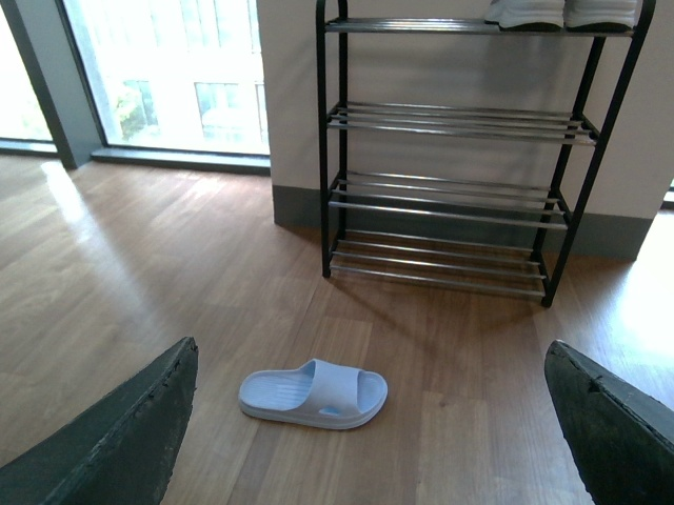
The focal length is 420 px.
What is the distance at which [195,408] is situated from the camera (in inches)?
27.20

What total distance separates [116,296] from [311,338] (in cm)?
46.0

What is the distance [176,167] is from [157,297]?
0.844 metres

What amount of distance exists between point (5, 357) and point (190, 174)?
900 mm

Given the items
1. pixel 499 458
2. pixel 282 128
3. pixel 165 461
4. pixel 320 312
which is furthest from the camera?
pixel 282 128

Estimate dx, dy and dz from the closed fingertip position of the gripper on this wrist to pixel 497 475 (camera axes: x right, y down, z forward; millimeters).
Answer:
(222, 290, 496)

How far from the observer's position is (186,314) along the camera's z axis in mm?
883

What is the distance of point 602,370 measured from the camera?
8.5cm

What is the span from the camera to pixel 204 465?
0.614 meters

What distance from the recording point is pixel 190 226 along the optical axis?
1.199 metres

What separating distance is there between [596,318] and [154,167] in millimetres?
1525

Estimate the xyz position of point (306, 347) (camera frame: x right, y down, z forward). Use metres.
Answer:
(-0.058, 0.173, 0.803)

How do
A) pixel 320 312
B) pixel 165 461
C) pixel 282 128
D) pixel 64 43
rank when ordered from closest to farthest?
1. pixel 165 461
2. pixel 320 312
3. pixel 282 128
4. pixel 64 43

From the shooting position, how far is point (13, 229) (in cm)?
116.6

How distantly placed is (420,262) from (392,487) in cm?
54.4

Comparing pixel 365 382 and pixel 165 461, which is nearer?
pixel 165 461

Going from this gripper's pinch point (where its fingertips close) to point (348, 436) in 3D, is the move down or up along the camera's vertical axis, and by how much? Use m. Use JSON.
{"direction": "down", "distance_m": 0.256}

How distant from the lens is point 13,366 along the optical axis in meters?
0.768

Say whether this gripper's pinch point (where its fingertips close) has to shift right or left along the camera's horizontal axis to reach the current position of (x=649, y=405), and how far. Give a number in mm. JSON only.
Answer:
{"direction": "right", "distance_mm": 48}

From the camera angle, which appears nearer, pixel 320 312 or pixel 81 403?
pixel 81 403

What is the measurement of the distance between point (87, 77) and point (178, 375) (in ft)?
6.243

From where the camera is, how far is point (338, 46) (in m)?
0.946

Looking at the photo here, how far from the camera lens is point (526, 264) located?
1.046 m

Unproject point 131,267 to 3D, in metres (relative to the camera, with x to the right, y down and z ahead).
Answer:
(-0.504, 0.025, 1.022)

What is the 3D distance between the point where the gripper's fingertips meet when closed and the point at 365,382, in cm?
63.3

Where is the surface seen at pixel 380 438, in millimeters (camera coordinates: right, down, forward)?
(67, 280, 647)

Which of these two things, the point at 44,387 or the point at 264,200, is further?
the point at 264,200
